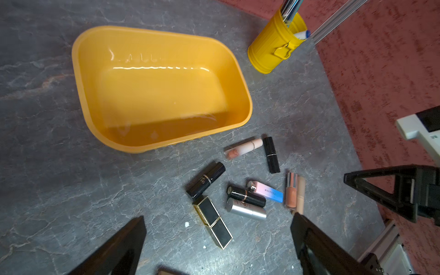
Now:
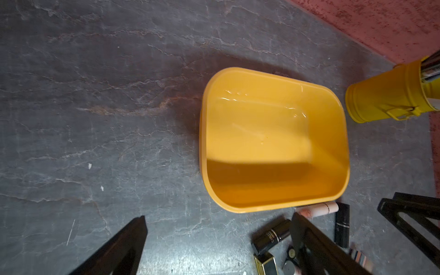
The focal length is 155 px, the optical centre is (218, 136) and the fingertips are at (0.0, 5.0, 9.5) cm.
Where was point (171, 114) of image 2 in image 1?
[60, 92]
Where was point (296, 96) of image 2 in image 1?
[192, 53]
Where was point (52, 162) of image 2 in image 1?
out of view
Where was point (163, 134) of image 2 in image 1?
[52, 113]
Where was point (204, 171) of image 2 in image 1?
[93, 128]
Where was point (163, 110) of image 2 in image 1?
[48, 89]
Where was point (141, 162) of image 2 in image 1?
[29, 145]
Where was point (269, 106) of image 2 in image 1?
[174, 69]
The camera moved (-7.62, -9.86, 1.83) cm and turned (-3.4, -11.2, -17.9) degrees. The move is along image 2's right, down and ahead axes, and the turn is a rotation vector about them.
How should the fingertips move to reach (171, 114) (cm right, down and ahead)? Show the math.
Same point in image 1: (60, 92)
Lens distortion: small
With the camera's turn undone = (60, 92) rotated by (3.4, 11.2, 17.9) degrees = (127, 52)
Shift in y = 52 - 114 = -62 px
Pixels from centre = 52 - 136 = -84 px
Depth = (focal length · move down - pixels from centre · move ahead) / shift = (155 · (-9.86) - (-84) · 1.83) / (-62) = (-1528.3 - (-153.72)) / (-62) = -1374.58 / (-62) = 22.2 cm
Right of the camera ≈ -6.7 cm
Down from the camera ≈ -3.0 cm
From the fingertips = (right, down, depth) - fingertips = (-6.7, -3.0, 22.2) - (0.0, 5.0, 9.5) = (-6.7, -8.0, 12.7) cm
If I closed now, would that point be between the fingertips? no
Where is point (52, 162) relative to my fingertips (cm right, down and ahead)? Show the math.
Same point in image 1: out of view, so can't triangulate
Depth ≈ 17.5 cm
Right of the camera = (x - centre x) · depth / focal length = (52 - 218) · 17.5 / 155 = -18.7 cm
Down from the camera = (y - centre y) · depth / focal length = (162 - 136) · 17.5 / 155 = 2.9 cm
From the fingertips = (right, down, depth) - fingertips = (-18.7, 2.9, 17.5) - (0.0, 5.0, 9.5) = (-18.7, -2.1, 8.0) cm
If I closed now, would that point be between the fingertips? no
